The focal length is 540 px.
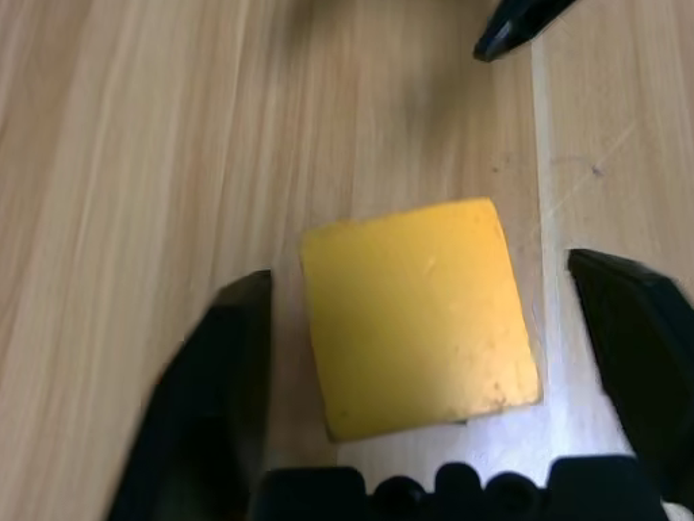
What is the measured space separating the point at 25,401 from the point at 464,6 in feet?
0.837

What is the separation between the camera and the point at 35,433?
7.99 inches

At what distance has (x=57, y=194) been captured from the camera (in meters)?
0.233

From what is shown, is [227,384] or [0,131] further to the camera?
[0,131]

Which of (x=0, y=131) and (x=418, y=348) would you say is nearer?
(x=418, y=348)

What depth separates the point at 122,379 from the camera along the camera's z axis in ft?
0.683

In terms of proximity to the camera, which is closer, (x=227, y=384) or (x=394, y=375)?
(x=227, y=384)

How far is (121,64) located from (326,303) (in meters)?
0.193

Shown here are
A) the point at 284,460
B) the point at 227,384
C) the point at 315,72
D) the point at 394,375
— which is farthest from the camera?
the point at 315,72

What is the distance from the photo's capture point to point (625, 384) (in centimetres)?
9.6

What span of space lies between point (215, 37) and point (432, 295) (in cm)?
19.2

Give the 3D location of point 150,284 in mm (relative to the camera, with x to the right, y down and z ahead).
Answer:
(-80, 10, 219)

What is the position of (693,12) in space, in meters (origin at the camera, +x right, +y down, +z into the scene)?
(0.163, -0.116, 0.246)

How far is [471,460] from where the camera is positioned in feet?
0.638

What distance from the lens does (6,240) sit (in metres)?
0.227

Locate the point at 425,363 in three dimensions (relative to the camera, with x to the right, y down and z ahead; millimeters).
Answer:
(17, 23, 118)

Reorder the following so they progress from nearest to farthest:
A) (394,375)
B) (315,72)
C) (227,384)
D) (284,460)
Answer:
1. (227,384)
2. (394,375)
3. (284,460)
4. (315,72)

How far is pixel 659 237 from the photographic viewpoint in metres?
0.216

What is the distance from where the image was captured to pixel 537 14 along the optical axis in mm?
138

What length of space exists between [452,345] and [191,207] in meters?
0.148

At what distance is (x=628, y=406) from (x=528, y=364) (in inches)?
0.96

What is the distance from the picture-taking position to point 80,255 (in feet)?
0.735

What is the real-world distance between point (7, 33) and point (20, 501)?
0.211 meters
